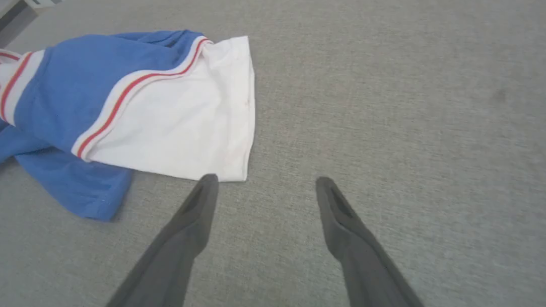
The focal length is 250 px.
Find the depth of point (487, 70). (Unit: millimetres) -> 194
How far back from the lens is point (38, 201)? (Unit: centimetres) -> 20.5
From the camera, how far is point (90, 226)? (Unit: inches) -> 7.4
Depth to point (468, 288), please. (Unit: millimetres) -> 135
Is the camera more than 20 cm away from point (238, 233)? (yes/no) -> No
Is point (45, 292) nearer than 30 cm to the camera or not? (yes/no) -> Yes
